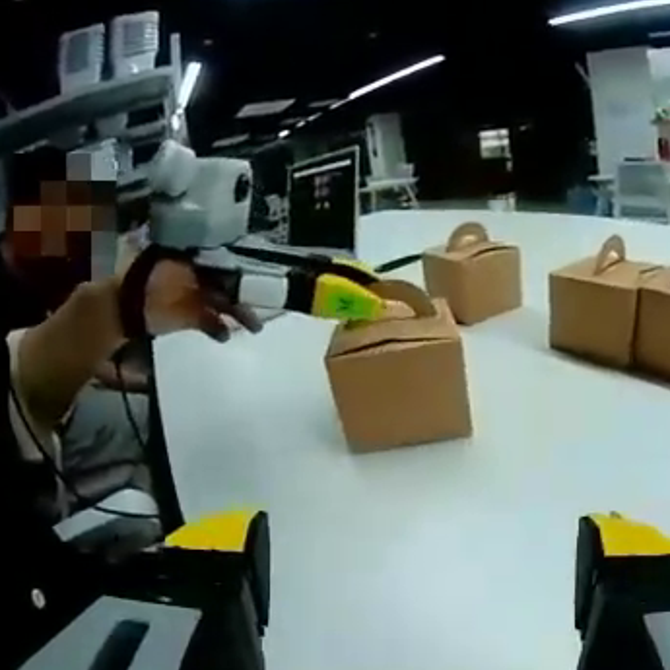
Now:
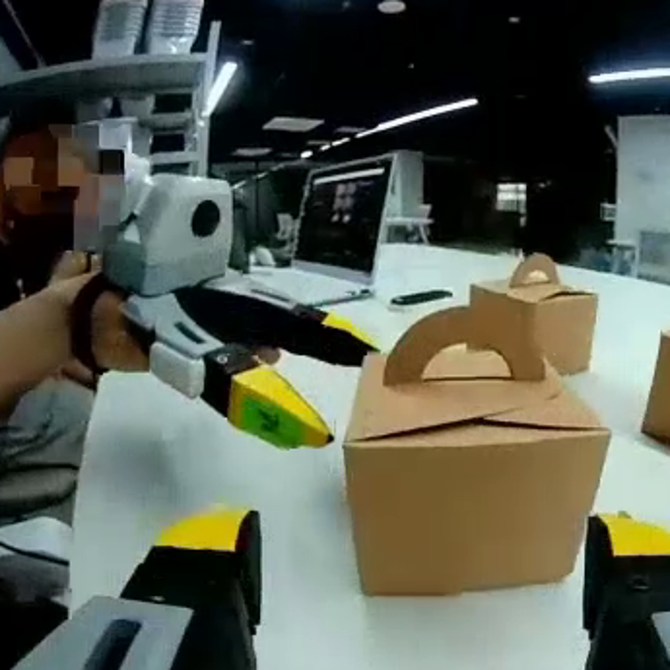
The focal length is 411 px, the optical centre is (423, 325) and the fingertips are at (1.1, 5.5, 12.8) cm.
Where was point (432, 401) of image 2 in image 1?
[369, 334]
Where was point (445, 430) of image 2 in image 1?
[374, 347]
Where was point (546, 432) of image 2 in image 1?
[424, 341]
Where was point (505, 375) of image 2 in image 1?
[412, 316]
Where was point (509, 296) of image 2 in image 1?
[445, 258]
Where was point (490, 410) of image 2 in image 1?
[397, 334]
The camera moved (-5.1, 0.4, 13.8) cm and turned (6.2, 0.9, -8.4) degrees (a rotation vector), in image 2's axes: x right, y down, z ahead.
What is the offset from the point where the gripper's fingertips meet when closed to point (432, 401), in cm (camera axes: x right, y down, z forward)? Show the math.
In image 1: (369, 334)
Lens distortion: small
With the camera's turn undone = (369, 334) rotated by (-6.2, -0.9, 8.4) degrees = (358, 370)
Shift in x = 358 - 432 = -74 px
Pixels from centre = 358 - 423 = -65 px
Depth = (focal length · move right - pixels from centre · move ahead) / shift = (411 · (-5.1) - (-65) · 13.8) / (-74) = (-2096.1 - (-897)) / (-74) = -1199.1 / (-74) = 16.2 cm
Right of the camera = (x - centre x) · depth / focal length = (432 - 423) · 16.2 / 411 = 0.4 cm
Down from the camera = (y - centre y) · depth / focal length = (401 - 325) · 16.2 / 411 = 3.0 cm
Offset = (right, down, depth) - fingertips = (0.4, 3.0, 16.2) - (1.1, 5.5, 12.8) = (-0.7, -2.5, 3.4) cm
Would closing now pinch that exact spot? no
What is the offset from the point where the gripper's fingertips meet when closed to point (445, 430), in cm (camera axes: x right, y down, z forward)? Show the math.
In image 1: (374, 347)
Lens distortion: small
With the camera's turn undone = (374, 347) rotated by (-6.2, -0.9, 8.4) degrees = (361, 384)
Shift in x = 361 - 445 = -84 px
Pixels from centre = 361 - 423 = -62 px
Depth = (focal length · move right - pixels from centre · move ahead) / shift = (411 · (-5.1) - (-62) · 13.8) / (-84) = (-2096.1 - (-855.6)) / (-84) = -1240.5 / (-84) = 14.8 cm
Right of the camera = (x - centre x) · depth / focal length = (445 - 423) · 14.8 / 411 = 0.8 cm
Down from the camera = (y - centre y) · depth / focal length = (430 - 325) · 14.8 / 411 = 3.8 cm
Offset = (right, down, depth) - fingertips = (0.8, 3.8, 14.8) - (1.1, 5.5, 12.8) = (-0.3, -1.7, 2.0) cm
Would closing now pinch that exact spot? no
